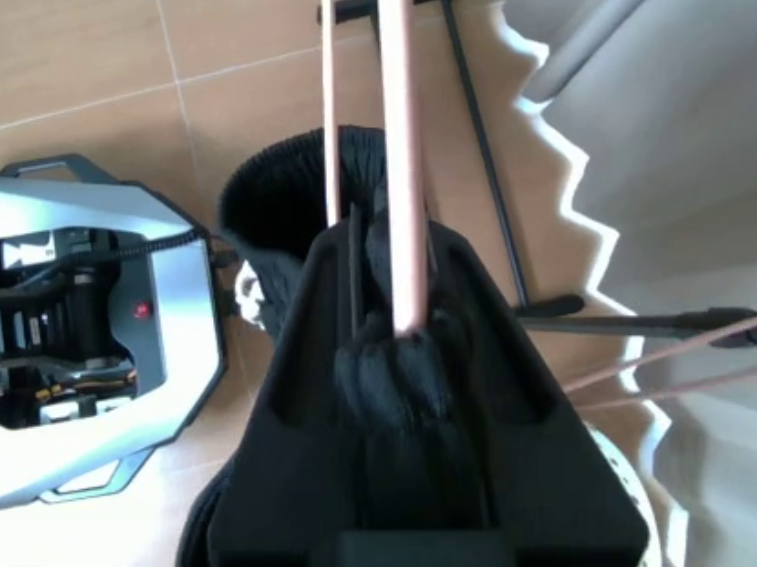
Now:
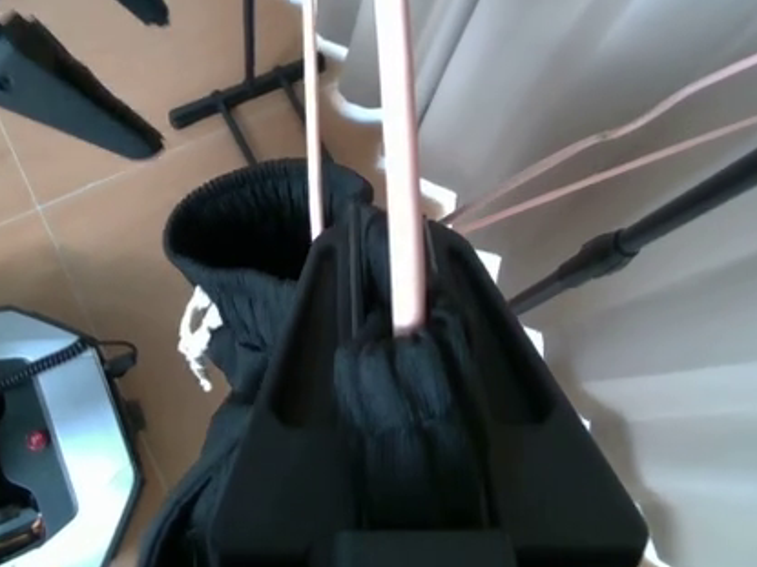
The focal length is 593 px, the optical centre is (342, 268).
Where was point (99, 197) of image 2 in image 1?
[235, 84]
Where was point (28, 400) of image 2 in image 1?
[140, 273]
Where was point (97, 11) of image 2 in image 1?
out of view
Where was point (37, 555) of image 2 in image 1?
[127, 405]
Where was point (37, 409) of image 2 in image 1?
[146, 283]
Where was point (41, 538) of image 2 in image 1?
[133, 389]
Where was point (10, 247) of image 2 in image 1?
[146, 116]
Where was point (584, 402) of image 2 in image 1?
[666, 402]
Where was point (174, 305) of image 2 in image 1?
hidden
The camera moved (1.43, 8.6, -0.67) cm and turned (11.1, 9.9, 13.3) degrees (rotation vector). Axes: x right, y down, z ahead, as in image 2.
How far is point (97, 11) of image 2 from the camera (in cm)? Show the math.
Same point in image 1: out of view, so can't triangulate
Depth ≈ 134.5 cm
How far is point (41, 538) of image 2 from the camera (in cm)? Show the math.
Same point in image 1: (133, 389)
Lens distortion: small
Corrected for the turn = (133, 389) rotated by (-11.1, -9.9, -13.3) degrees = (44, 596)
Parallax in y = 596 - 538 = 58 px
Pixels from centre = 596 - 268 = 328 px
Depth = (focal length · move down - pixels from centre · move ahead) / parallax = (593 · 8.6 - 328 · (-0.67)) / 58 = (5099.8 - (-219.76)) / 58 = 5319.56 / 58 = 91.7 cm
